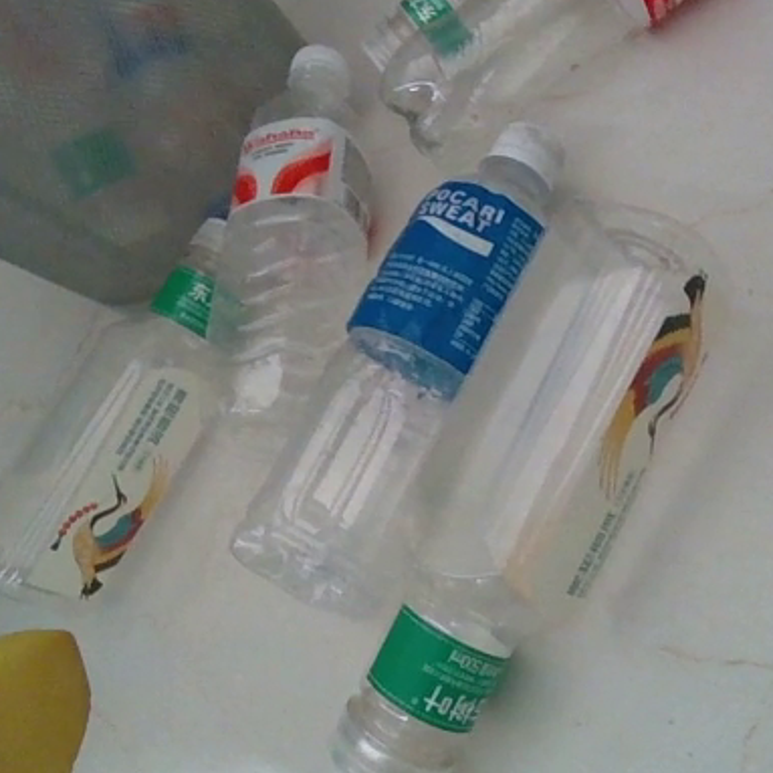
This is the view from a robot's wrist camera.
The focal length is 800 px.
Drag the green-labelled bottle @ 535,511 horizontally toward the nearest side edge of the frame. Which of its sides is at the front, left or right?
Right.
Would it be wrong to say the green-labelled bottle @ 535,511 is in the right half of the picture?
No.
